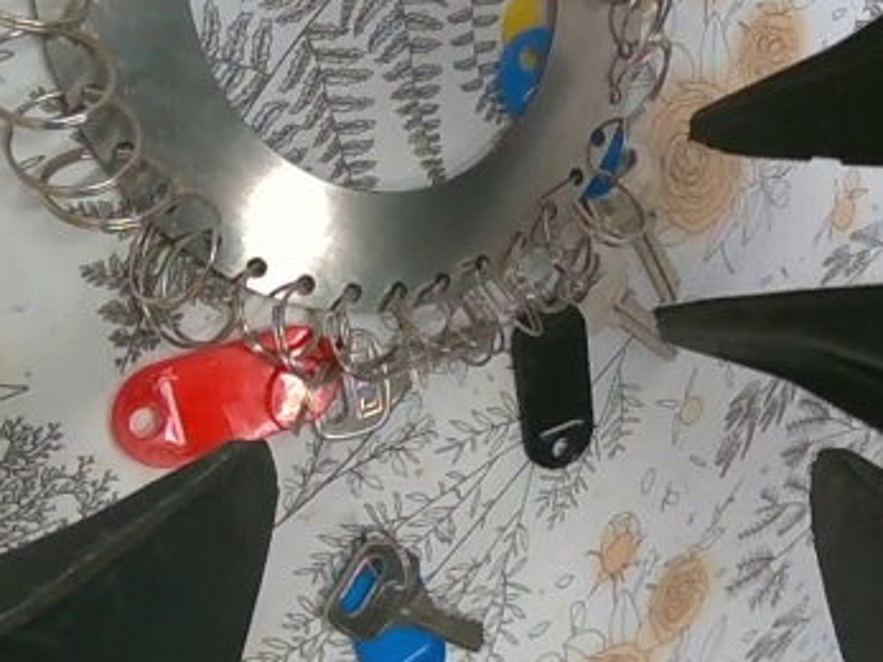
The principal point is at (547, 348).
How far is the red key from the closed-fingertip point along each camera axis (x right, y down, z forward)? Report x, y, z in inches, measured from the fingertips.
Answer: -2.8, -0.3, 2.2
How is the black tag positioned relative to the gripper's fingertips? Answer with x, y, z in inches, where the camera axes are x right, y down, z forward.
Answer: 0.1, -0.6, 4.5
